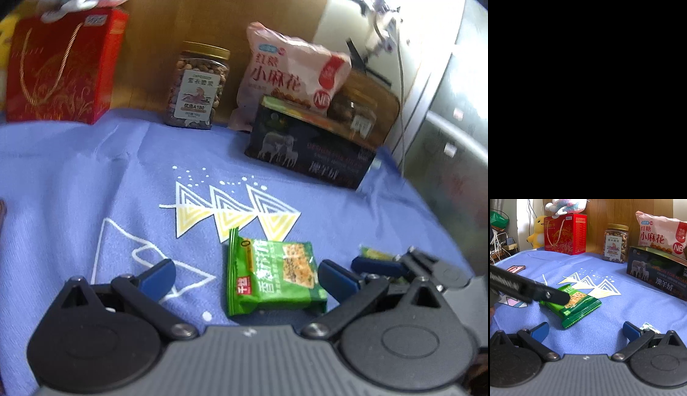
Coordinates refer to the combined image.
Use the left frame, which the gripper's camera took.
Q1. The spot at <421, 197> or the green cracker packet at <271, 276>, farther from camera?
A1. the spot at <421, 197>

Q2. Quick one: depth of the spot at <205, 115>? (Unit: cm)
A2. 38.1 cm

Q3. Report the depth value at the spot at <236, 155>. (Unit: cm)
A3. 33.7 cm

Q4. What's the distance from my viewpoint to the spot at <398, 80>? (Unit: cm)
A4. 51.8 cm

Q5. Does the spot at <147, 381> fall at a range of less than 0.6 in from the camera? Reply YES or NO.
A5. NO

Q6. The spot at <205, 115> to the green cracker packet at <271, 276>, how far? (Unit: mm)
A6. 326 mm

